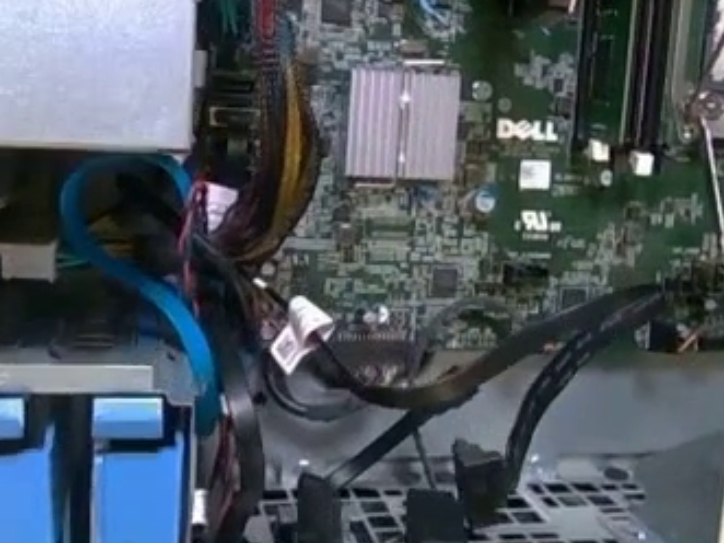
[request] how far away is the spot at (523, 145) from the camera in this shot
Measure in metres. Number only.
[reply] 0.357
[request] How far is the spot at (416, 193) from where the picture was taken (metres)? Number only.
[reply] 0.349
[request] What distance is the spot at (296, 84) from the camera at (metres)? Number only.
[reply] 0.255
